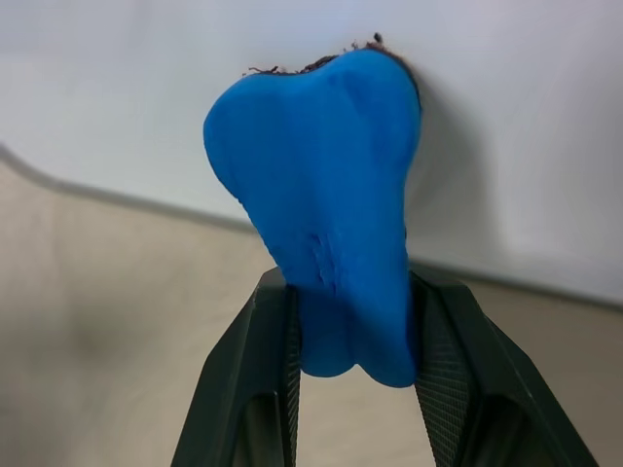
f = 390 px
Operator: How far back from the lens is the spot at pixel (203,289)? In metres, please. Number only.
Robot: 0.14
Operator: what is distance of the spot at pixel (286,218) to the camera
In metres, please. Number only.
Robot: 0.08
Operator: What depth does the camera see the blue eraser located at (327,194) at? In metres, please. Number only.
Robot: 0.07
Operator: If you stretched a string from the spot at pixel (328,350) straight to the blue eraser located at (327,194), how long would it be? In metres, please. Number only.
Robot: 0.04
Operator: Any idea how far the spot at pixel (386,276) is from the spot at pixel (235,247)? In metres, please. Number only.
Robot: 0.07
